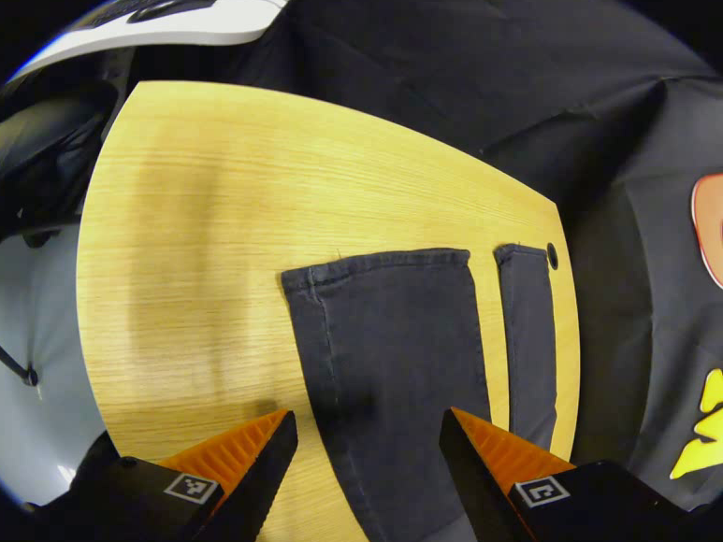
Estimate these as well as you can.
whether the table at pixel <201, 237> is farther from the viewer than the spot at <442, 348>
No
Is the distance from the camera to the spot at <530, 292> greater than the distance to the cuffs at pixel <379, 265>?
Yes
Between the cuffs at pixel <379, 265> and the table at pixel <201, 237>, how far is it in millimeters?
About 120mm
Distance of the spot at <451, 221> from the lens in millimeters?
About 277mm
distance camera the spot at <383, 199>
Measure in millimeters.
About 232mm
